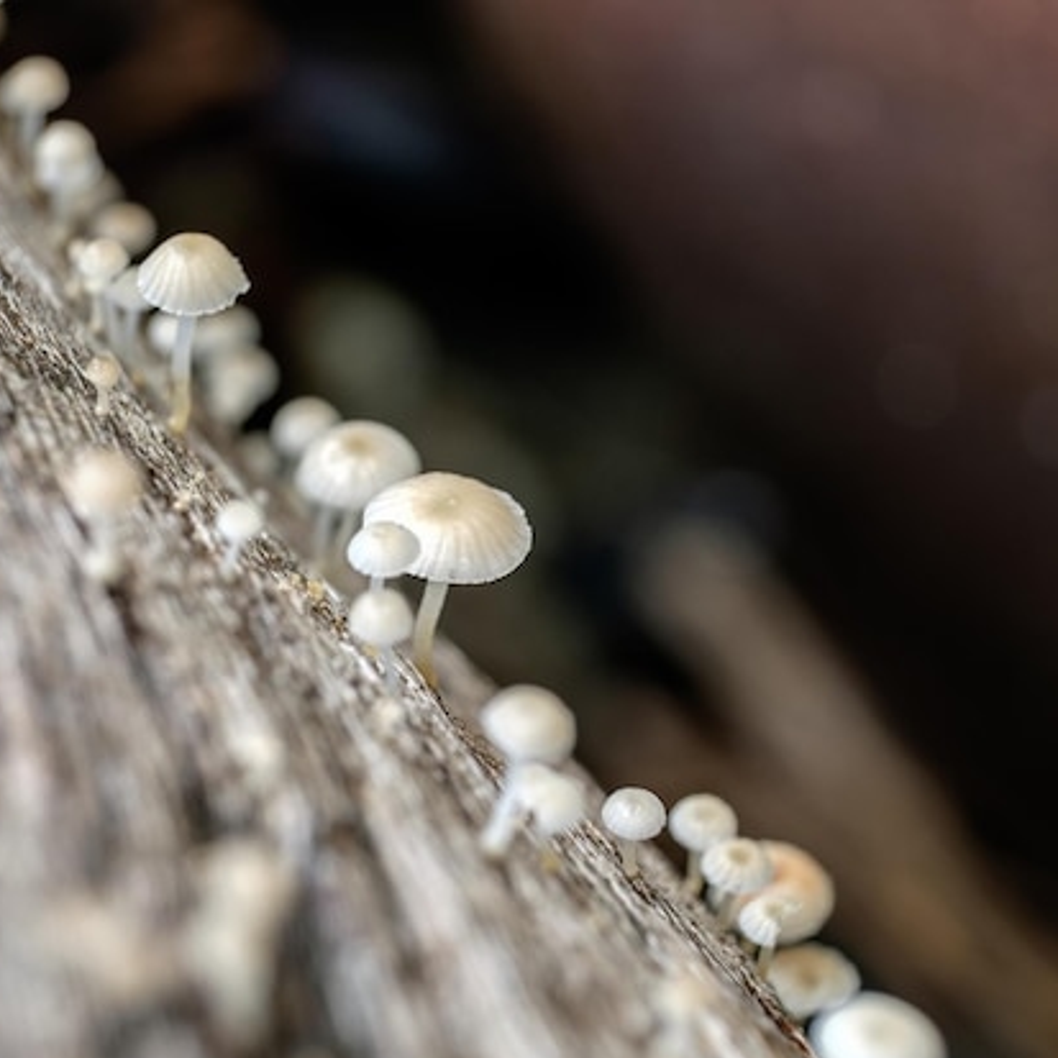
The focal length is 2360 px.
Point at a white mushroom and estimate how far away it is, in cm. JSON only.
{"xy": [452, 541], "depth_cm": 13.3}
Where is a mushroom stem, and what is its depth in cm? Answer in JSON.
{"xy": [180, 372], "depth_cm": 15.3}
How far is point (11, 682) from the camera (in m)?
0.11
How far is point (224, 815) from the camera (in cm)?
11.4
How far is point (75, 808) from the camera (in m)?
0.11
